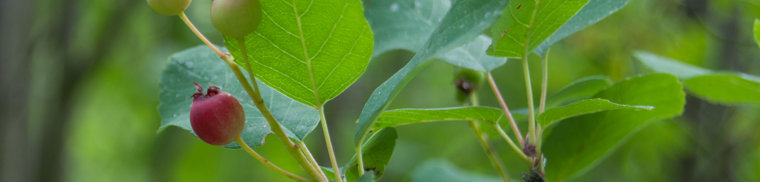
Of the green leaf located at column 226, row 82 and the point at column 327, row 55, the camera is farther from the green leaf located at column 226, row 82.
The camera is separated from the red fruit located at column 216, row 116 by 9.2 cm.
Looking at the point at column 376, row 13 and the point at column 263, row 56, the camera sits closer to the point at column 263, row 56.
